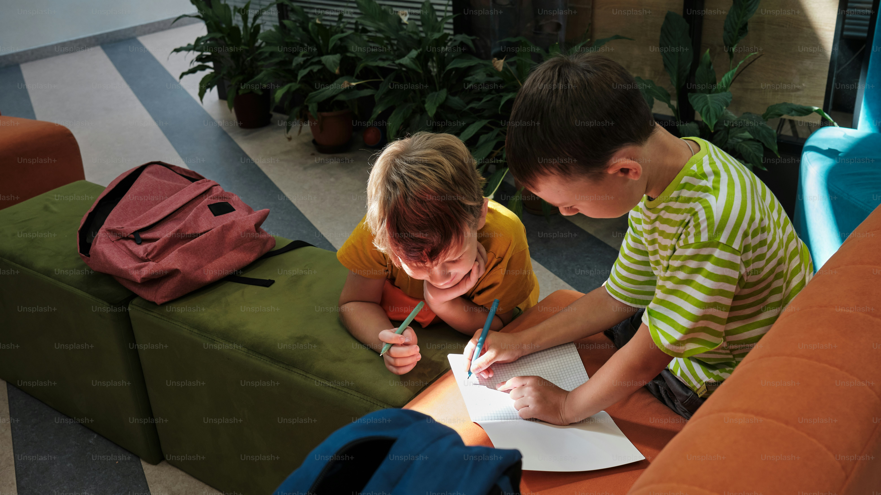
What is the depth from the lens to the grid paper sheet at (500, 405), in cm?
120.5
